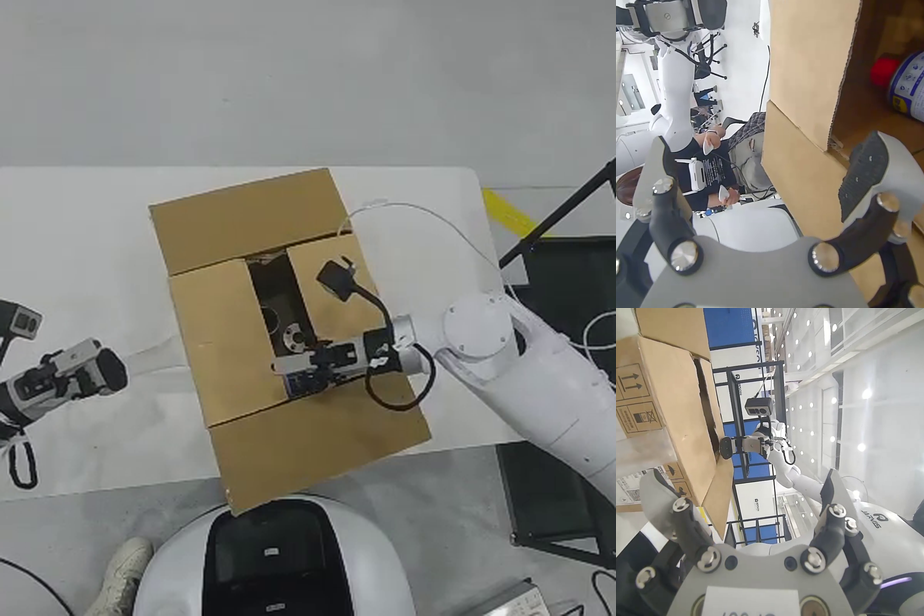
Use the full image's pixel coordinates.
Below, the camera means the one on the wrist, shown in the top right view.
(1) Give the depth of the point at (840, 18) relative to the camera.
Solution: 10.0 centimetres
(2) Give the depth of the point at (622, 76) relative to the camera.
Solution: 489.0 centimetres
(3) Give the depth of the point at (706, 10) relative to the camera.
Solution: 22.6 centimetres
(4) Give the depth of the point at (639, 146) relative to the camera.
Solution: 47.1 centimetres
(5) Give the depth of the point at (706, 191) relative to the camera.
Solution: 109.3 centimetres
